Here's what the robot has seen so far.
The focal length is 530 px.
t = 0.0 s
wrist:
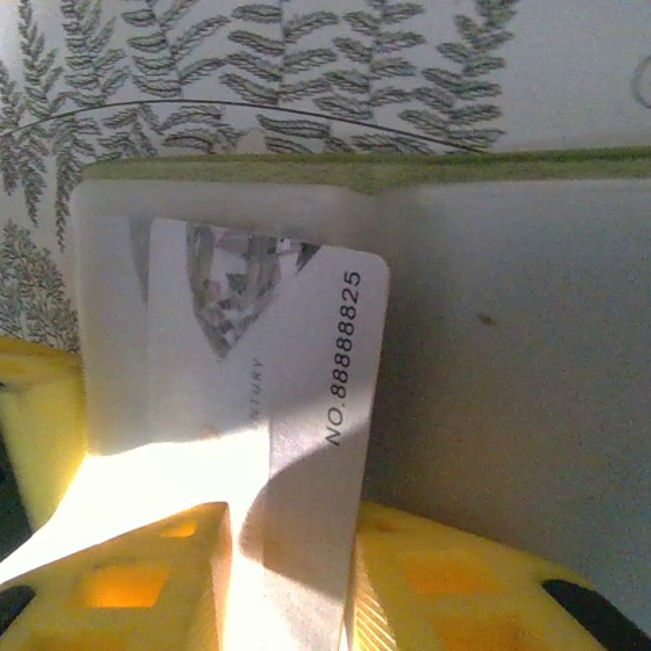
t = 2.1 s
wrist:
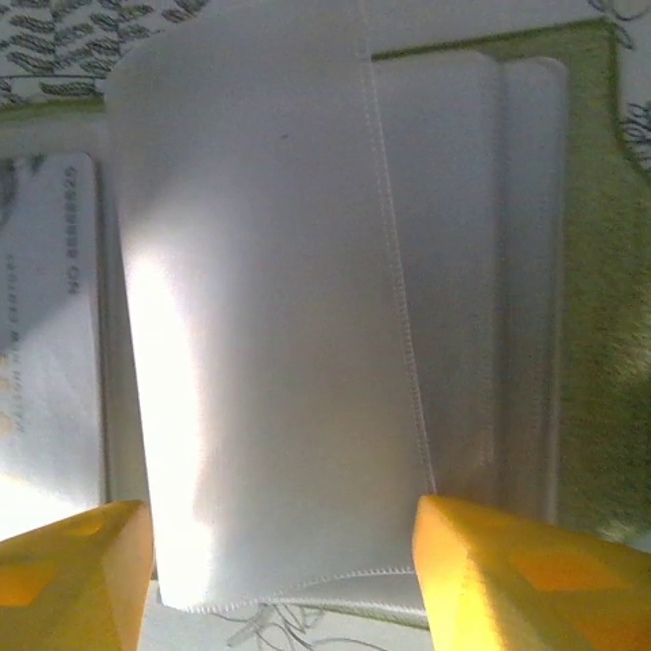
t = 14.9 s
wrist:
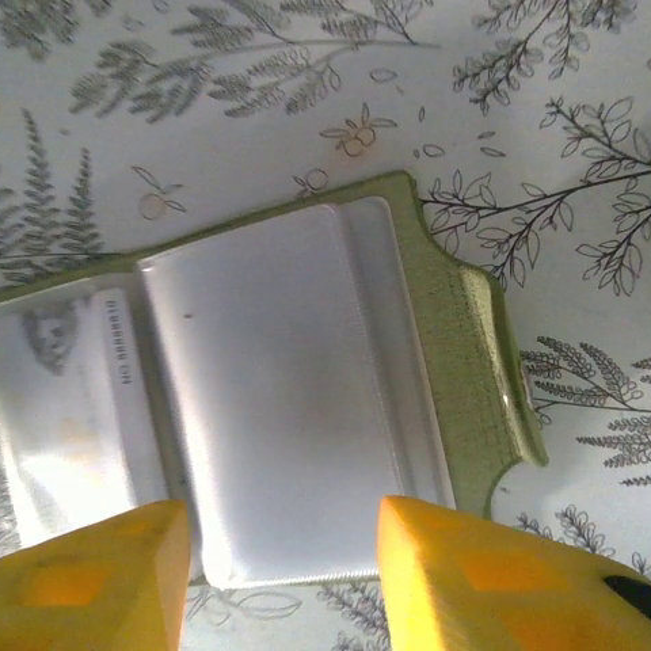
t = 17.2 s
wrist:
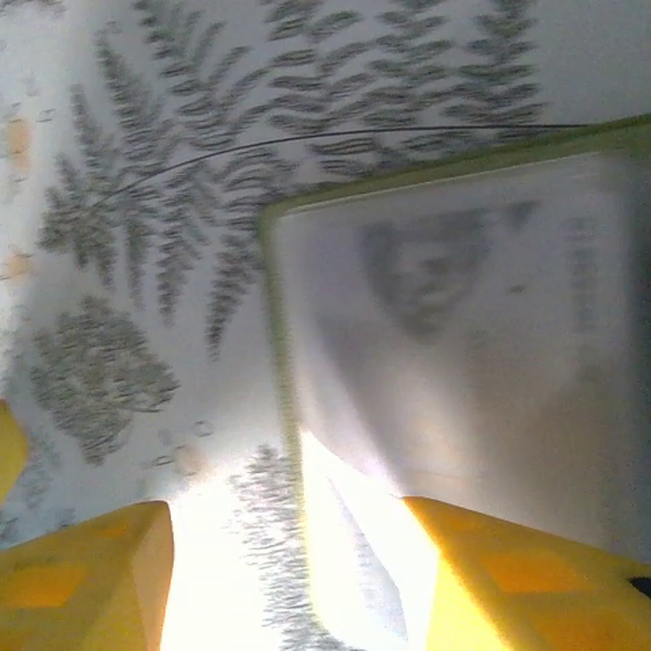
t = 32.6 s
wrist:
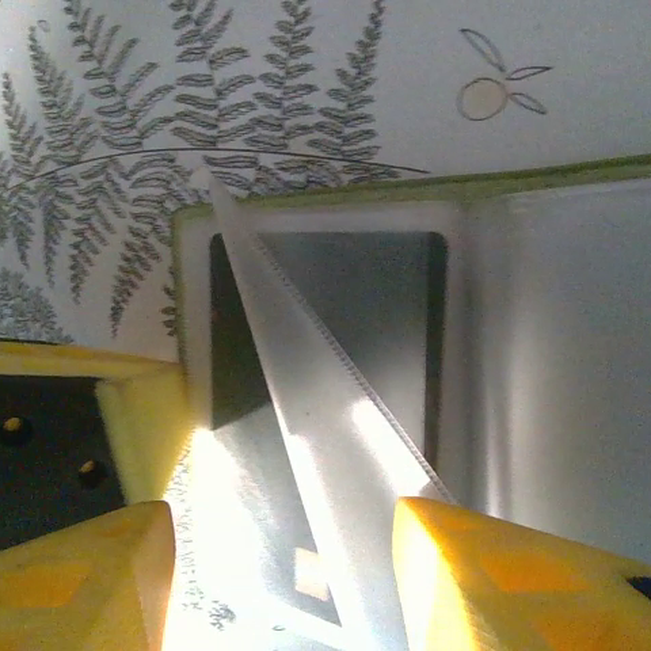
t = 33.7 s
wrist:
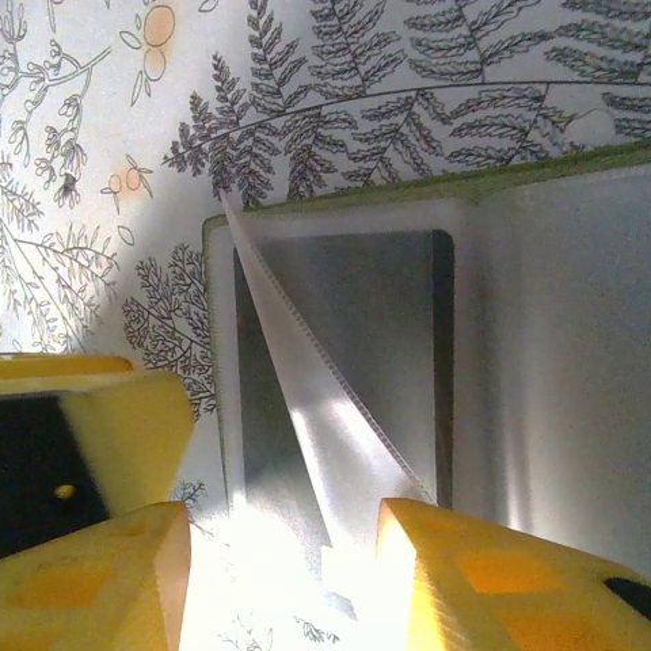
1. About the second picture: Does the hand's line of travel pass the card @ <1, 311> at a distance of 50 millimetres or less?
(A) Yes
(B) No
(B)
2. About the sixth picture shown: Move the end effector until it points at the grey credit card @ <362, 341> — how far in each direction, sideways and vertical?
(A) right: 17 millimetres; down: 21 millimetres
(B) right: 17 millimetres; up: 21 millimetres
(B)
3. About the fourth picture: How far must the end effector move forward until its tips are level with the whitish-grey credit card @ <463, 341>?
11 millimetres.
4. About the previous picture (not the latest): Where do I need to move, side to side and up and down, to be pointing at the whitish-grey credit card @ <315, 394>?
Right: 7 millimetres; up: 8 millimetres.
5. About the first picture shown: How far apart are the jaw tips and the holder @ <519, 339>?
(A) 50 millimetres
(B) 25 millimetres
(A)
